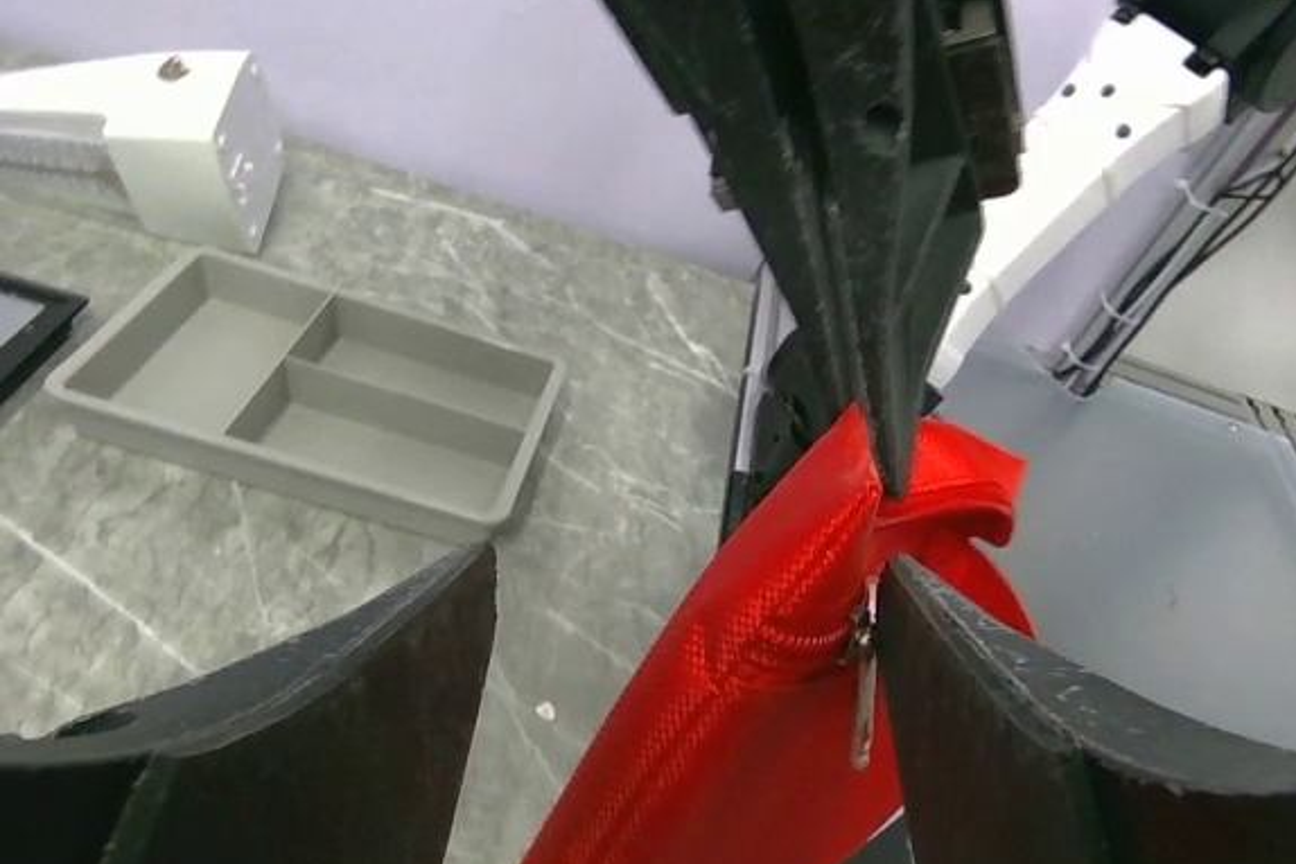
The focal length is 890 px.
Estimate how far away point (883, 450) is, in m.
0.189
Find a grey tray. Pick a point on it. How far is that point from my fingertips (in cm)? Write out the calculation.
Where the fingertips would meet: at (684, 571), depth: about 14.9 cm
Grey tray: at (317, 382), depth: about 49.7 cm
Forward = object depth - fingertip depth = 49.7 - 14.9 = 34.8 cm
Right of the fingertips: about -22.1 cm
Down from the fingertips: about -6.5 cm
Distance = sqrt(forward^2 + right^2 + down^2) = sqrt(34.8^2 + (-22.1)^2 + (-6.5)^2) = 41.7 cm
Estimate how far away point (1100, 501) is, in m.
0.693
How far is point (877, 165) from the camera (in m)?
0.165
